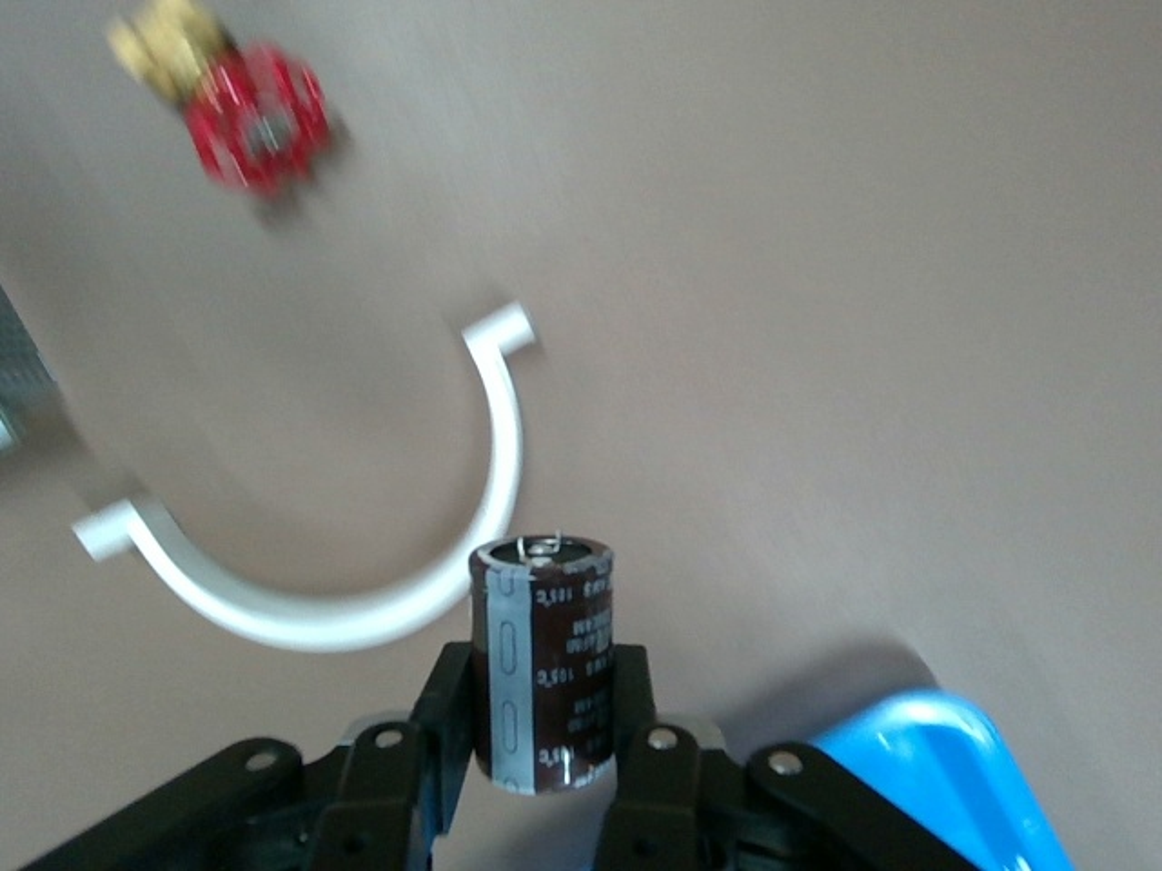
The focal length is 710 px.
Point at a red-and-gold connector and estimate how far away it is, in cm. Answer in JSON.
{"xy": [246, 98], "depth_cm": 23.5}
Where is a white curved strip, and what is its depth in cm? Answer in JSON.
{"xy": [344, 608], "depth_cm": 30.1}
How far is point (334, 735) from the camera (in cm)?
31.8
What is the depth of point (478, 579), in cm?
13.9
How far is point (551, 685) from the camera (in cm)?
13.3
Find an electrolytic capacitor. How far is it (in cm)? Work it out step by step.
Pixel: (545, 636)
Edges: (541, 536), (541, 792)
Size in pixels = 792 − 536 = 256 px
True size ≈ 5.0 cm
Depth = focal length × true size ÷ size in pixels = 710 × 5.0 ÷ 256 = 13.9 cm
